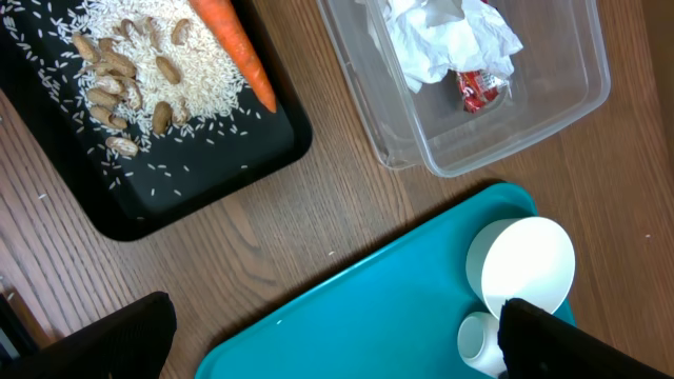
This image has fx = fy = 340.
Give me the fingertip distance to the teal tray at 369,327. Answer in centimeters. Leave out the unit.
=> 30.4
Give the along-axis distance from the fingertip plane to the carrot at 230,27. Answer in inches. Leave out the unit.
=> 9.2
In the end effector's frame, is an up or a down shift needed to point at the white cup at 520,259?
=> down
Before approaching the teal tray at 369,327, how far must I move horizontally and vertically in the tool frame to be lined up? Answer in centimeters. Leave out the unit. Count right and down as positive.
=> (3.5, 22.7)
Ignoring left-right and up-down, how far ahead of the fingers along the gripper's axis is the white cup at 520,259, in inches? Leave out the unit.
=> 9.7
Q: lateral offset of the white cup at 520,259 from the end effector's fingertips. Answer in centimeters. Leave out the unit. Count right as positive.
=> 21.0
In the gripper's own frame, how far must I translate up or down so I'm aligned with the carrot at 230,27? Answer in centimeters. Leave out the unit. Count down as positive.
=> -6.9
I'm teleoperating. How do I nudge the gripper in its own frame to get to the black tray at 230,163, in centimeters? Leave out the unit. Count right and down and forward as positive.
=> (-10.0, 4.5, 22.5)
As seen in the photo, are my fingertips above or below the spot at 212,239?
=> below
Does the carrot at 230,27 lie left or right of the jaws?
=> left
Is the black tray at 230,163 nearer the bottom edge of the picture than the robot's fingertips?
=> no
